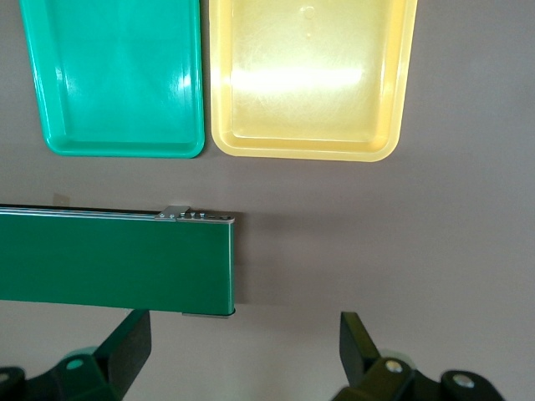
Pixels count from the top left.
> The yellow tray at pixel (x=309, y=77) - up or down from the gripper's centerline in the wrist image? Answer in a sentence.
Camera frame says up.
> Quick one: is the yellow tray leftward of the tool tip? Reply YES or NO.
NO
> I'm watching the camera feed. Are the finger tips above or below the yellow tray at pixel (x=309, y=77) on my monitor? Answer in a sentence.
In the picture, the finger tips are below the yellow tray at pixel (x=309, y=77).
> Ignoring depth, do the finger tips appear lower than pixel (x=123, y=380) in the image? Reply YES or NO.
NO.
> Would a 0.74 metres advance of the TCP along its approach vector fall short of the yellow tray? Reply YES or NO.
NO
